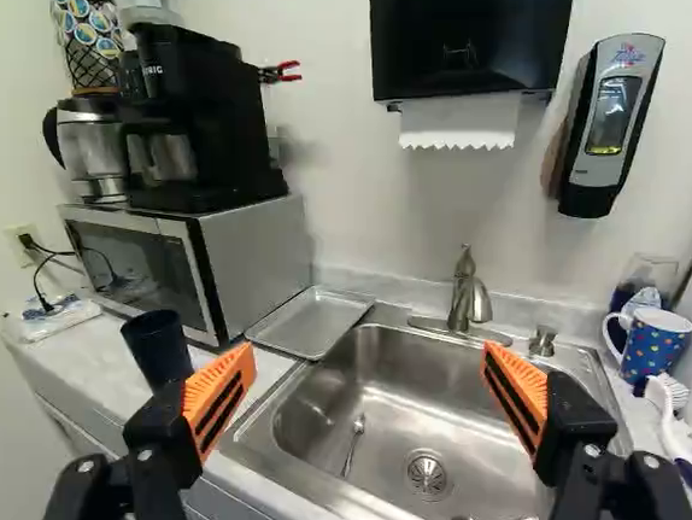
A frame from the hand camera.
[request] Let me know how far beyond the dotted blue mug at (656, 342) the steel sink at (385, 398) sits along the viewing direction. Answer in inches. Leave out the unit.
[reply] 10.9
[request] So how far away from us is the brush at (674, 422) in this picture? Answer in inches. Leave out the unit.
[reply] 15.5
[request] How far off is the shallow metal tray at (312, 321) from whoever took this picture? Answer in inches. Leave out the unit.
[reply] 29.5
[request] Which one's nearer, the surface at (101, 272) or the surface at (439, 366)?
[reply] surface at (439, 366)
